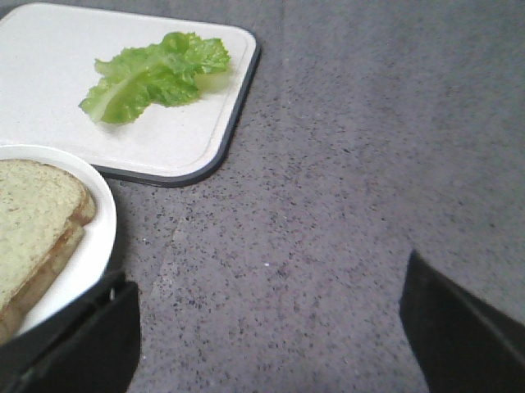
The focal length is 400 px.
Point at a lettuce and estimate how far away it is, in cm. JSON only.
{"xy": [157, 73], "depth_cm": 38.4}
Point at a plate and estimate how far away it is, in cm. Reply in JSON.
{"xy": [86, 265], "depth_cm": 26.9}
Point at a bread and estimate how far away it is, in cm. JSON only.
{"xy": [46, 205], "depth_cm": 28.7}
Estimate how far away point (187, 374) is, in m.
0.241
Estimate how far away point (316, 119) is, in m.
0.385
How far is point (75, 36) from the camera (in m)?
0.452
